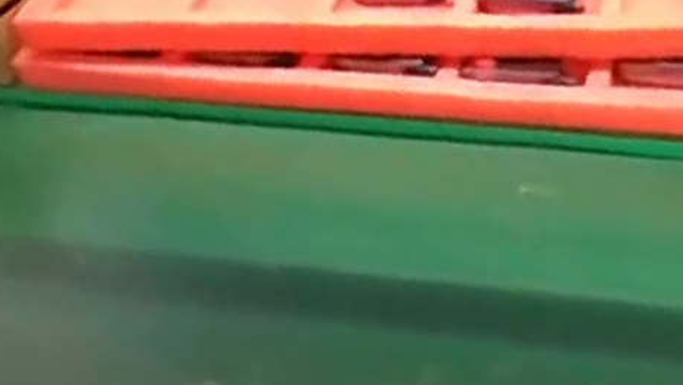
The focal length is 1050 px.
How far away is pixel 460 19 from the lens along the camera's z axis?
0.756 meters

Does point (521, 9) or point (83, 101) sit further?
point (83, 101)

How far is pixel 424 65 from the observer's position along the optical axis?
2.508ft

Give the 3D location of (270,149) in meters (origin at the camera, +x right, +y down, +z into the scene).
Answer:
(-0.051, -0.031, 0.795)

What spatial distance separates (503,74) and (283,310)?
9.66 inches

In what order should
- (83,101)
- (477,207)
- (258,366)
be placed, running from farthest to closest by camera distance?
(83,101)
(477,207)
(258,366)

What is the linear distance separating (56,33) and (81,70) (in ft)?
0.106

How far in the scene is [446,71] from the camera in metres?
0.760

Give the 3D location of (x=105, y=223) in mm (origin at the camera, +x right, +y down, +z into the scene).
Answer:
(-176, 24, 827)

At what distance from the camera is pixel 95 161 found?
851 millimetres

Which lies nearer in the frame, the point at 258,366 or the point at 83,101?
the point at 258,366

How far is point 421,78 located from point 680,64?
0.185 meters

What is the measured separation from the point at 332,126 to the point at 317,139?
15mm

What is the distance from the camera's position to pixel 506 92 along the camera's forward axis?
0.747 m

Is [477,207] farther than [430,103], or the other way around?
[430,103]

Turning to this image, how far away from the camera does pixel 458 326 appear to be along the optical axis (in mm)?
596

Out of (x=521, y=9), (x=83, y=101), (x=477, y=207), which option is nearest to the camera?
(x=477, y=207)

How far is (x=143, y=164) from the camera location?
32.95 inches

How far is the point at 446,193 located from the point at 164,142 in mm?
252

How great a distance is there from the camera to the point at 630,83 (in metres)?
0.729

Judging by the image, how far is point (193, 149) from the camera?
2.713 ft

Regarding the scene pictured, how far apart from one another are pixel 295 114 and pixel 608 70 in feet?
0.776

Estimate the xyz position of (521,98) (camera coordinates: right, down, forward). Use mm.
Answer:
(128, -68, 745)
